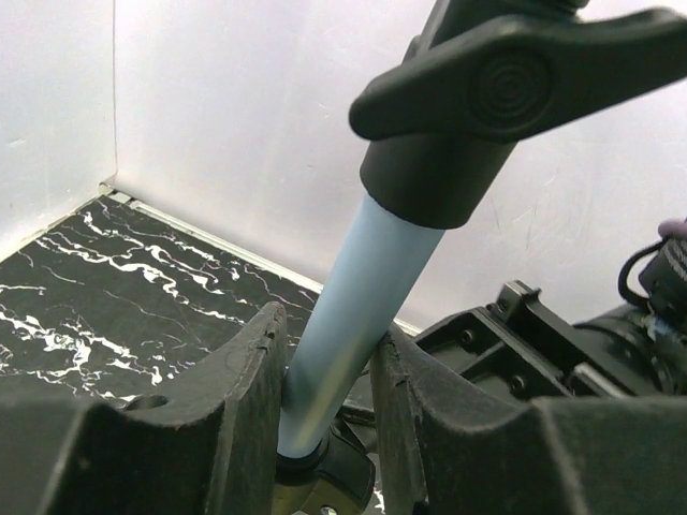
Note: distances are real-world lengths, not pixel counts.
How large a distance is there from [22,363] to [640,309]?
512 millimetres

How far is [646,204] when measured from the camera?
0.536m

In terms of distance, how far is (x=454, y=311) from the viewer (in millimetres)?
685

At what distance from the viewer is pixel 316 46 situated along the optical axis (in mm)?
530

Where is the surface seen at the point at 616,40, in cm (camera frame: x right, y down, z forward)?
(3.9, -3.1, 6.7)

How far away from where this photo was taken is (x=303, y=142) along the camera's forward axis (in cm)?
59.9

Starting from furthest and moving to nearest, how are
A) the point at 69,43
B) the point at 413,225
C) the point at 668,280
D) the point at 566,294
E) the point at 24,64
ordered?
the point at 566,294, the point at 69,43, the point at 24,64, the point at 668,280, the point at 413,225

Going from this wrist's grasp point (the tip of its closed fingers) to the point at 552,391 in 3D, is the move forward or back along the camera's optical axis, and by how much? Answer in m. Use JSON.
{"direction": "forward", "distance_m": 0.029}

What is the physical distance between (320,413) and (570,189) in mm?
513

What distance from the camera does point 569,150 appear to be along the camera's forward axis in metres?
0.524

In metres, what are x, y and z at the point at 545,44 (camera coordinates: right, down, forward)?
(0.029, -0.031, 0.068)

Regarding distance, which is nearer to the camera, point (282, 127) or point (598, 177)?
point (598, 177)

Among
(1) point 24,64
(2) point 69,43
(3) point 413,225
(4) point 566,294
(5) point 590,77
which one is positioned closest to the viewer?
(5) point 590,77

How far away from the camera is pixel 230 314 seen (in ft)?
1.891

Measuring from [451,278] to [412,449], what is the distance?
1.940 ft

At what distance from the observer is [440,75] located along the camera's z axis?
0.233ft

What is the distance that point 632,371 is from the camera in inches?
7.35

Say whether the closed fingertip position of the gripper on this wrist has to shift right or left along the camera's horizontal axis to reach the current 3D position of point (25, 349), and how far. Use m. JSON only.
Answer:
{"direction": "left", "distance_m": 0.312}

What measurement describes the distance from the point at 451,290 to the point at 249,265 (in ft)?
0.949

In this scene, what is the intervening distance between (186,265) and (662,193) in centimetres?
58.2

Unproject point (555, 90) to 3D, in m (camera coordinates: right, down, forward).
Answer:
(0.032, -0.025, 0.071)

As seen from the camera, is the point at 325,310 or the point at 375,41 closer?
the point at 325,310

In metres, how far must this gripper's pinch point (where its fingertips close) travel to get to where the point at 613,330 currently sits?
0.152

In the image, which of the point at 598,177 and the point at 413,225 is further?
the point at 598,177

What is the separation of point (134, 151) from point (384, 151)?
2.229 feet

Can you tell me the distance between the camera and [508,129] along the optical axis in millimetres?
74

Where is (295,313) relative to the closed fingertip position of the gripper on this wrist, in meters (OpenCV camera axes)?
(-0.059, 0.056, 0.469)
